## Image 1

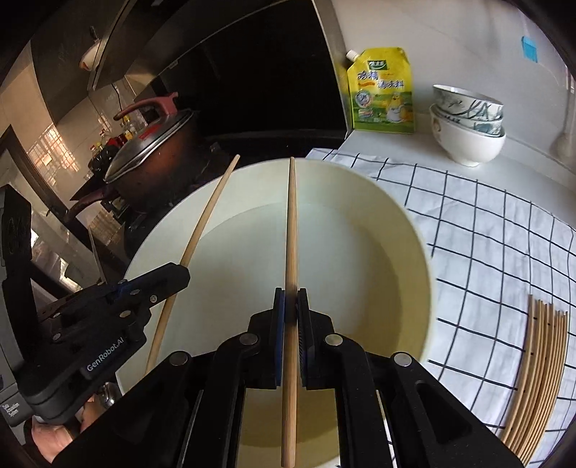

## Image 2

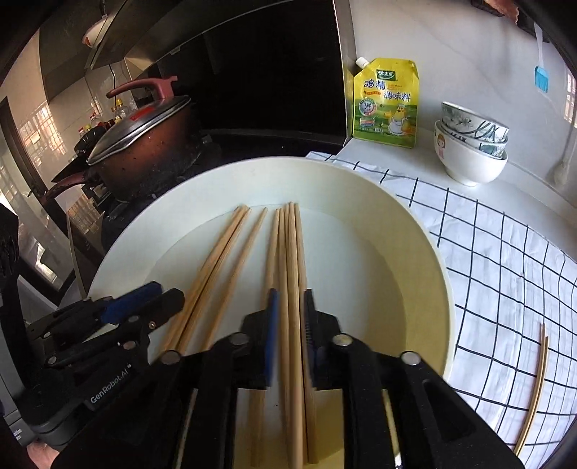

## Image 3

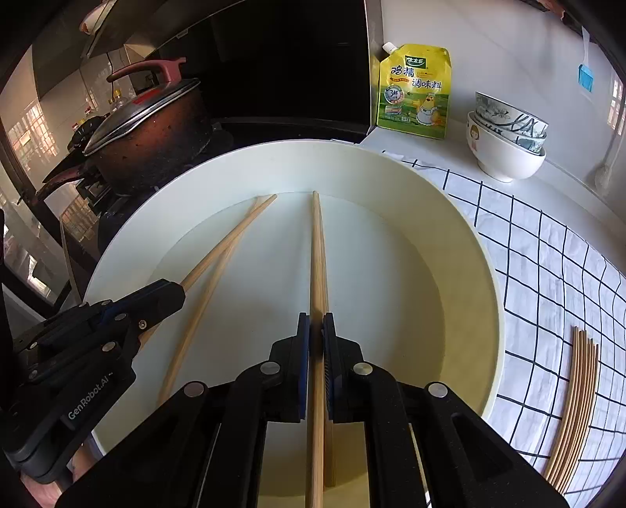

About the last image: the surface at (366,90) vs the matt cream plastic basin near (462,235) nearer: the matt cream plastic basin near (462,235)
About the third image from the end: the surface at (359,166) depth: 30.3 cm
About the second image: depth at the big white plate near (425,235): 12.6 cm
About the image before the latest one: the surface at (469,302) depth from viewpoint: 16.2 cm
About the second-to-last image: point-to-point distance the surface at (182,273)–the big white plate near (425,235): 22.1 cm
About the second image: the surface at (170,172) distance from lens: 26.1 cm
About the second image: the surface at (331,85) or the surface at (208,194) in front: the surface at (208,194)
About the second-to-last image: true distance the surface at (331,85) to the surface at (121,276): 41.3 cm
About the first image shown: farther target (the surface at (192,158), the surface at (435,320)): the surface at (192,158)
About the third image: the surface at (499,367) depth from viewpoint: 7.6 cm
